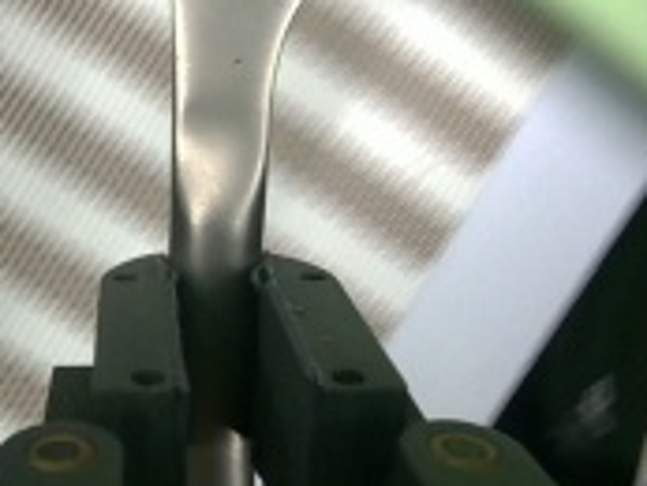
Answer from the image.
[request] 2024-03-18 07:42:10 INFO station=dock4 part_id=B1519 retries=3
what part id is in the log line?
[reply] B1519
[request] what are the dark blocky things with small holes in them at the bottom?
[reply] the gripper's fingers
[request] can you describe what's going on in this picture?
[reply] a dark two-fingered gripper is holding a shiny metal utensil upright between its jaws. behind it is a blurry surface with brown and white stripes and a plain pale border. there's a bit of light green in the top right corner and a dark area on the right.
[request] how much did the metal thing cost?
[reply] can't tell from a photo
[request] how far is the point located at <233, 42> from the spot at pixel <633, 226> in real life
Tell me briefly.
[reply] Estimated: 119 millimetres.
